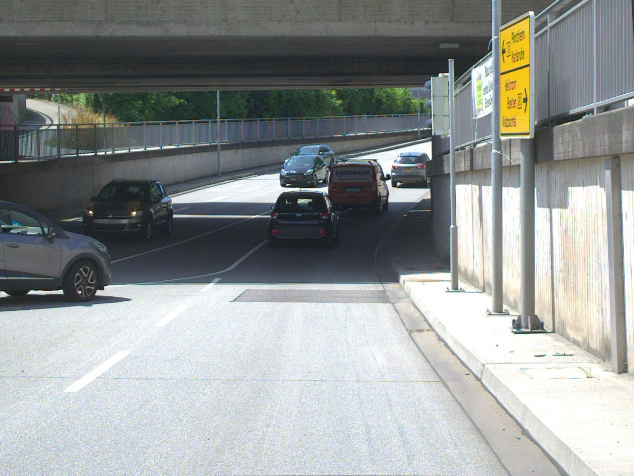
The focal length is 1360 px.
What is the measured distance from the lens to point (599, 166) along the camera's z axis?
12.4 m

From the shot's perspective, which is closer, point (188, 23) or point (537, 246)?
point (537, 246)

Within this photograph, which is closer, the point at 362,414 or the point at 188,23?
the point at 362,414

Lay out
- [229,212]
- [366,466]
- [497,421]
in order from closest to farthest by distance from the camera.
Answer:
[366,466] → [497,421] → [229,212]

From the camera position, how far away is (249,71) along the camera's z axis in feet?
130

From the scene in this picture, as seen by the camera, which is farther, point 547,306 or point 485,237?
point 485,237

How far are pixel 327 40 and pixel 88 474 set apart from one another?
23873 mm

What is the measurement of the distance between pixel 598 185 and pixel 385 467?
5268mm

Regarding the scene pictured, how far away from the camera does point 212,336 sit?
15935mm

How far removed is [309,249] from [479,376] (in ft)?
72.7

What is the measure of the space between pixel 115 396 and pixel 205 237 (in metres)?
27.8

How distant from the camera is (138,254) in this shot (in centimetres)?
3262

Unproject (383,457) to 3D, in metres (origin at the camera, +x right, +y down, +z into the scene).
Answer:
(0.41, 1.36, 8.49)

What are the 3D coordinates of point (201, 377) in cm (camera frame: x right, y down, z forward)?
(-105, 125, 1237)

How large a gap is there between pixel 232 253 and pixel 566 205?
19.2 m

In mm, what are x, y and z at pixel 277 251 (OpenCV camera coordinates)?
(-997, 334, 34170)

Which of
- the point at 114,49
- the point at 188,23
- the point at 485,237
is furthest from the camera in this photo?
the point at 114,49

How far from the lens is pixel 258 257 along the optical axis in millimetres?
31691

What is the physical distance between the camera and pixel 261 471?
8.03 metres

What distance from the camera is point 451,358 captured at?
1394 centimetres

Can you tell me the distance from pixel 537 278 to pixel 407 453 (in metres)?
6.37

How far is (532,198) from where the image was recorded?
1665cm

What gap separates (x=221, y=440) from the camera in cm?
902
